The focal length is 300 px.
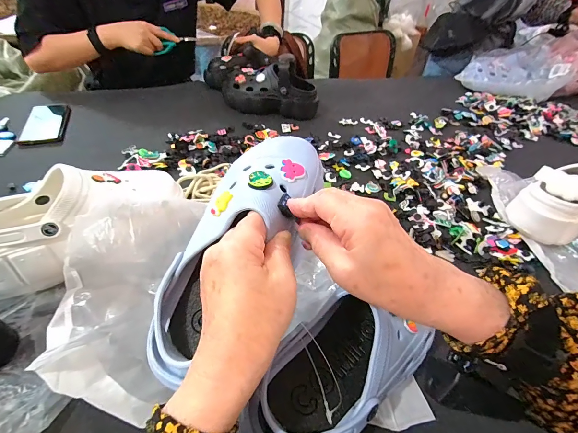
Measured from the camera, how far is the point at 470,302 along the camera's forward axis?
0.20 metres

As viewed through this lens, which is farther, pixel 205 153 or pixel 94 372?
pixel 205 153

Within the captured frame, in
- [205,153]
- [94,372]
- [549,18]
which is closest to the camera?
[94,372]

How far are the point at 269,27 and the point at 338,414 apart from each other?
974 mm

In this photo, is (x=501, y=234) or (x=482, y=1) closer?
(x=501, y=234)

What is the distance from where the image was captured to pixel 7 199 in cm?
36.3

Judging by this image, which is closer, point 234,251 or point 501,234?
point 234,251

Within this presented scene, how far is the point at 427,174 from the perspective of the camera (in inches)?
24.26

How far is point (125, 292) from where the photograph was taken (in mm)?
357

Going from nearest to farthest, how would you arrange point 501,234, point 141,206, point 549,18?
point 141,206, point 501,234, point 549,18

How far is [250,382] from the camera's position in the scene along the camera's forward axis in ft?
0.57

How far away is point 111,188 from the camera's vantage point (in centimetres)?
38.1

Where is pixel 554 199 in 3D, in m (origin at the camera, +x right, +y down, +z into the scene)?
(0.409, -0.026, 0.462)

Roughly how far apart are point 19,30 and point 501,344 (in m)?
1.15

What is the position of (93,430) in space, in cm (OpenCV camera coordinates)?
(-18.4, 20.1, 28.1)

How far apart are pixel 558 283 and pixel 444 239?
166 mm

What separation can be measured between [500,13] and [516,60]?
233 millimetres

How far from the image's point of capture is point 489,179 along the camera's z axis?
1.914ft

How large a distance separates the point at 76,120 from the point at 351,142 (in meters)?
0.62

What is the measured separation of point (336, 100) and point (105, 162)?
600 mm

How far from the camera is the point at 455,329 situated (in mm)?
208

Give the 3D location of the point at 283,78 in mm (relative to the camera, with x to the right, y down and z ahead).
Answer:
(-13, -334, 722)

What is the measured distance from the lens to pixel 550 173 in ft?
1.58
